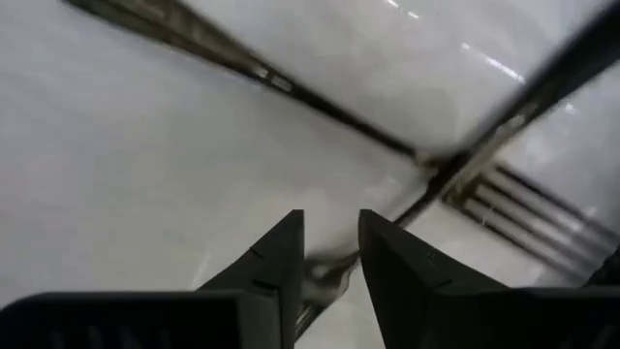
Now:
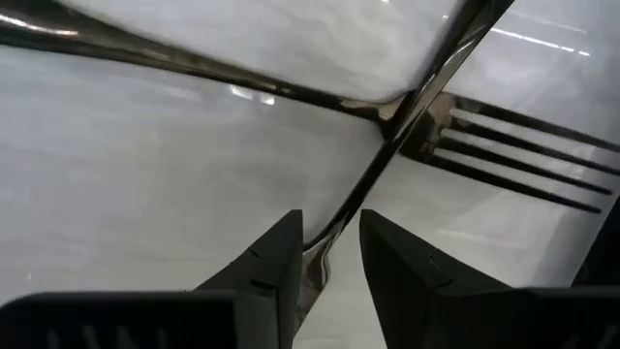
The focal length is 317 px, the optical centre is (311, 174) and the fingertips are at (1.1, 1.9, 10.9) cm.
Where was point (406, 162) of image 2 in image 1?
[443, 207]
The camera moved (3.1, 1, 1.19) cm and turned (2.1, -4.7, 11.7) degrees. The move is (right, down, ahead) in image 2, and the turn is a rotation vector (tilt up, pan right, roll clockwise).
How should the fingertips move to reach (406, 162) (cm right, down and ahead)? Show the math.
Match in image 1: (443, 207)
Lens distortion: small
With the camera's turn undone = (443, 207) rotated by (-2.1, 4.7, -11.7) degrees = (480, 189)
Shift in x = 480 − 406 = 74 px
Pixels from centre = 480 − 311 = 169 px
Depth = (focal length × move right − pixels from centre × move ahead) / shift = (317 × 3.1 − 169 × 1.19) / 74 = (982.7 − 201.11) / 74 = 781.59 / 74 = 10.6 cm
Right of the camera = (x − centre x) × depth / focal length = (406 − 311) × 10.6 / 317 = 3.2 cm
Down from the camera = (y − centre y) × depth / focal length = (162 − 174) × 10.6 / 317 = -0.4 cm
Offset = (right, down, depth) − fingertips = (3.2, -0.4, 10.6) − (1.1, 1.9, 10.9) = (2.1, -2.3, -0.3) cm
Would closing now pinch that exact spot? no
